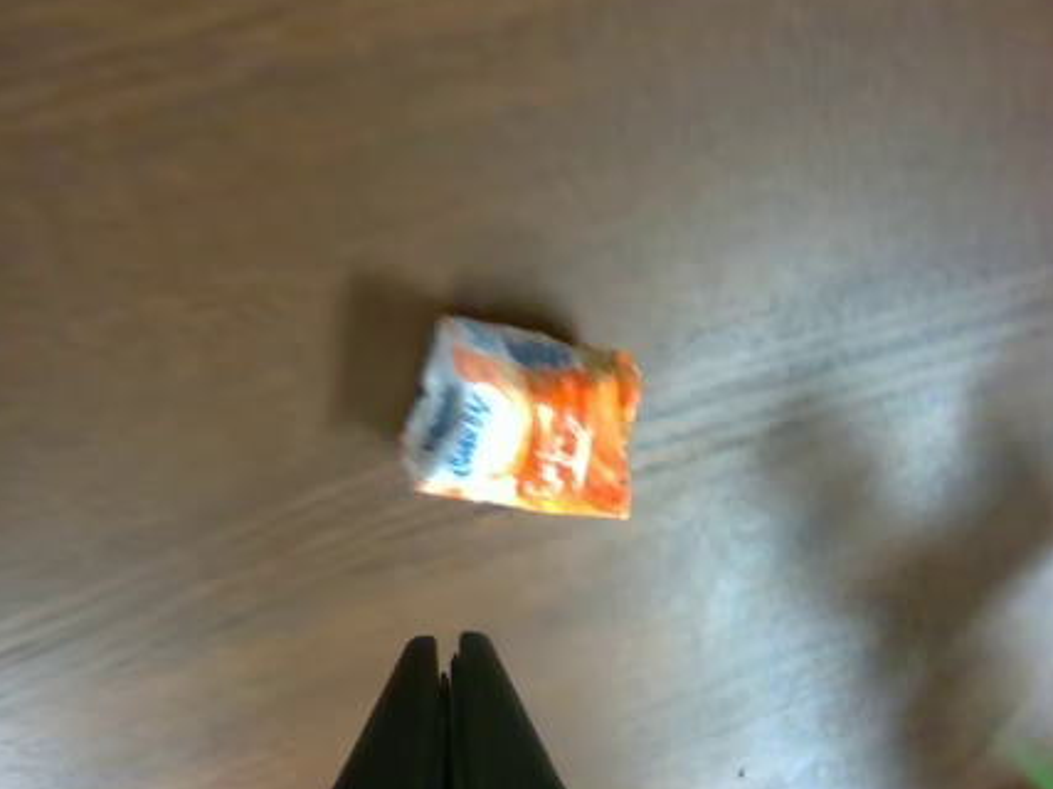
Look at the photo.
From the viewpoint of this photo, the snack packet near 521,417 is 243 millimeters away.
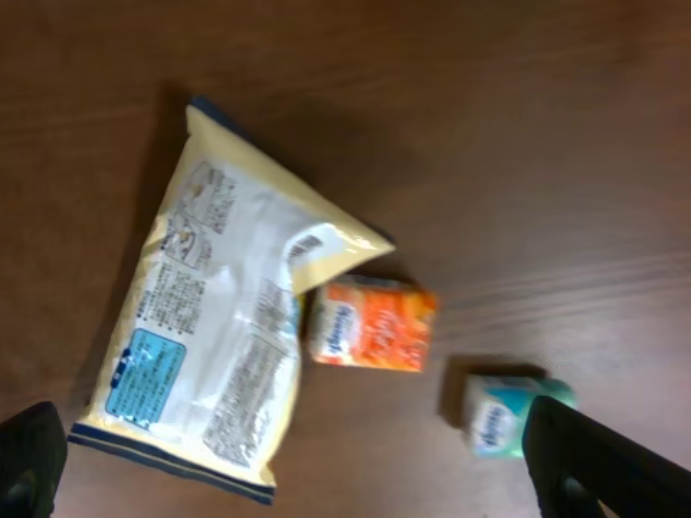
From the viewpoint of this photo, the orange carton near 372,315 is 290 millimeters away.
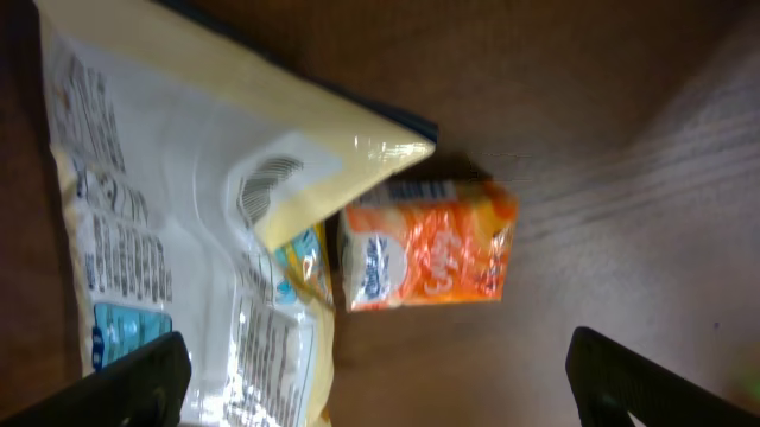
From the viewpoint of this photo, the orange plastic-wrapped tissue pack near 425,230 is 159 millimeters away.
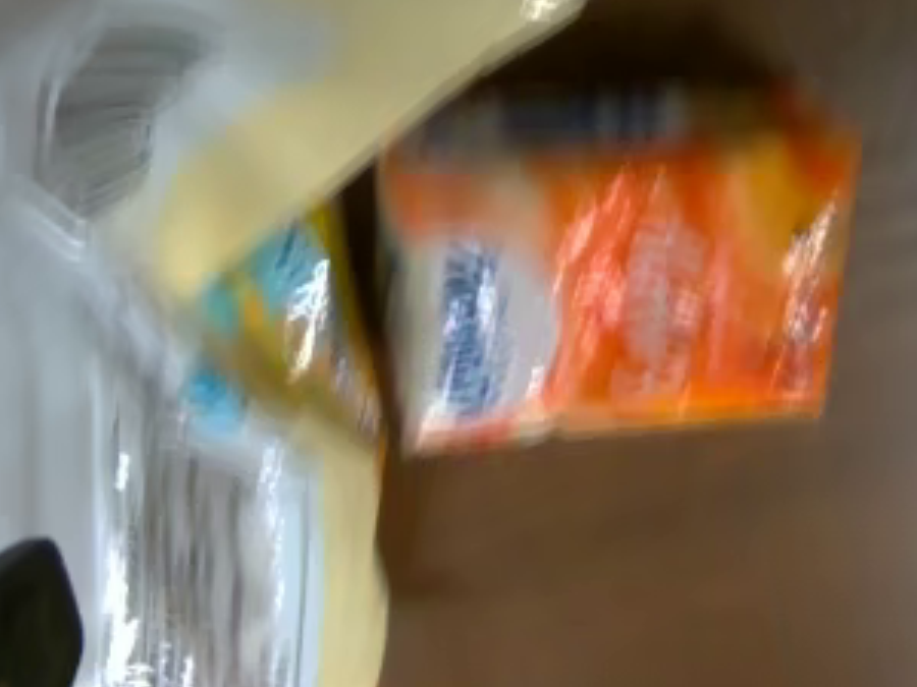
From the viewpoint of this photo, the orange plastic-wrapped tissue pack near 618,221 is 151 millimeters away.
